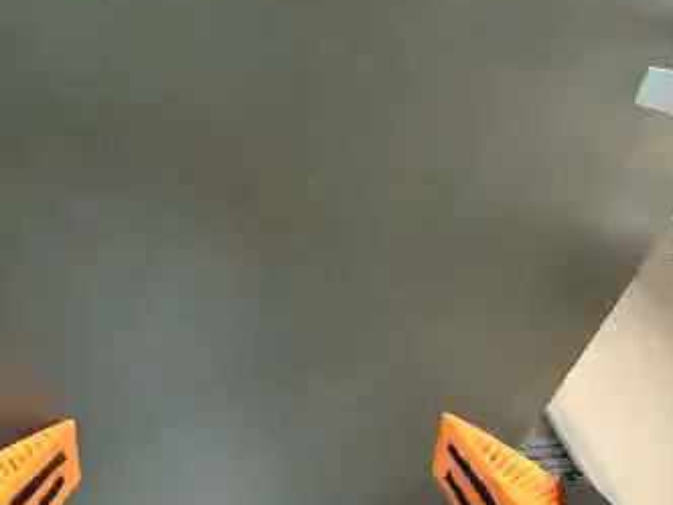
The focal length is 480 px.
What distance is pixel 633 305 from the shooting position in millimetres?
1138

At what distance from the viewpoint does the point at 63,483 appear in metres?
0.154

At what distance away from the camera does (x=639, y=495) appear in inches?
41.56

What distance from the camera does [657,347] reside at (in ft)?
3.523

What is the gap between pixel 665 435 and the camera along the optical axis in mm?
1031

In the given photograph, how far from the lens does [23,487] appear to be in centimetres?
12.5
